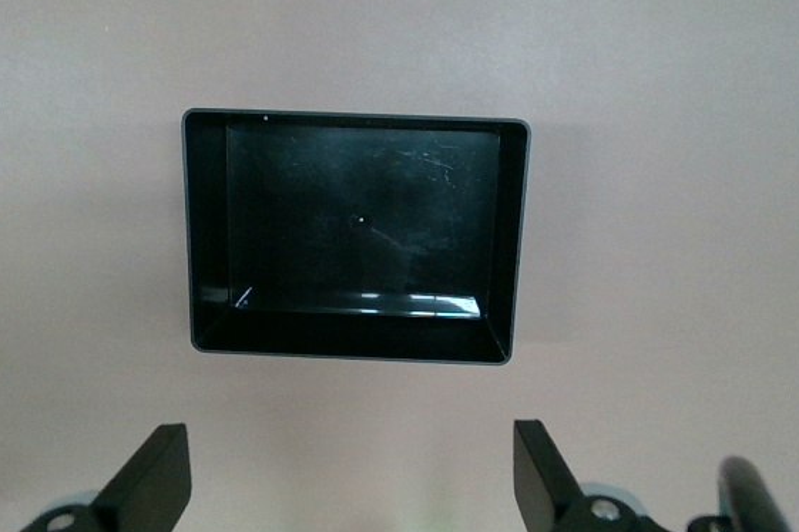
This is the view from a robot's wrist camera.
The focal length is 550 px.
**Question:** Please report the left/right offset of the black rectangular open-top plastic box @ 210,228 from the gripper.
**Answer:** left: 167mm

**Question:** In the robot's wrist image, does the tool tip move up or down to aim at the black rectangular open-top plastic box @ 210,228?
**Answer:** up

